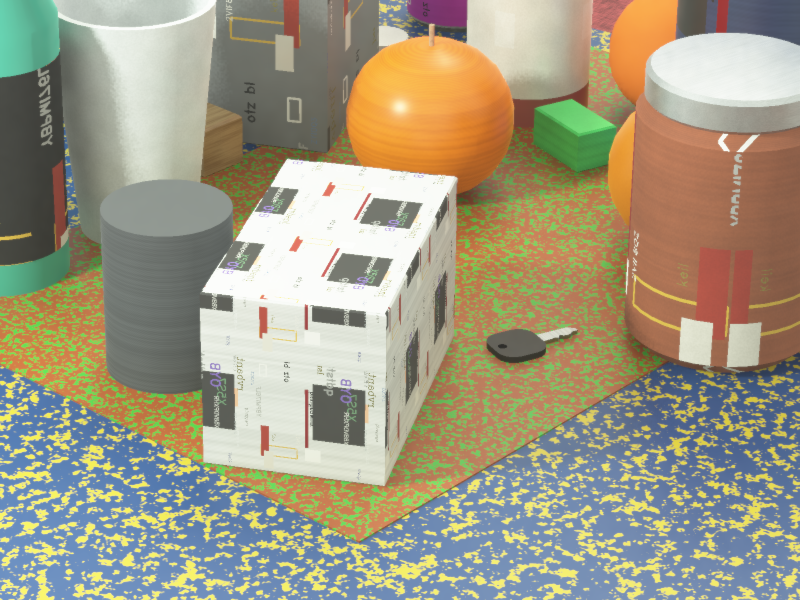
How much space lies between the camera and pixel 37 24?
1.184m

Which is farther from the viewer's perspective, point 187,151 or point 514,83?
point 514,83

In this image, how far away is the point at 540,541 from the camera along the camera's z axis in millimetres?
1061

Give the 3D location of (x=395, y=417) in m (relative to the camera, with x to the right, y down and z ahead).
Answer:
(-0.002, 0.046, 1.097)

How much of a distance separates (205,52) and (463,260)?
148 millimetres

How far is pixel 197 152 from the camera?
4.155 ft

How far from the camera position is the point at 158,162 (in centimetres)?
125.0

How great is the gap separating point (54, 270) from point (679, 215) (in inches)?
11.07

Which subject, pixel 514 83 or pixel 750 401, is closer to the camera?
pixel 750 401

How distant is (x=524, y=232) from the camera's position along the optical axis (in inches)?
50.85

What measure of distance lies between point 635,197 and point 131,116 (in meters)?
0.227

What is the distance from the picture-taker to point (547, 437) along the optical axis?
112.9 cm

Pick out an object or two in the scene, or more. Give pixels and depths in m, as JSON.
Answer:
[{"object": "cup", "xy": [133, 93], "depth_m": 1.228}, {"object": "jar", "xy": [717, 204], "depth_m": 1.135}]

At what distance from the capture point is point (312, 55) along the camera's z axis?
4.409 feet

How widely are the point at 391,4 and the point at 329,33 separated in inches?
8.13

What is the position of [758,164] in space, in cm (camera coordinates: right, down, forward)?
(14.3, -5.4, 112.6)

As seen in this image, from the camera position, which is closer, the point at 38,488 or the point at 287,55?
the point at 38,488

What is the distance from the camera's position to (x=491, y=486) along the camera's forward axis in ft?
3.594
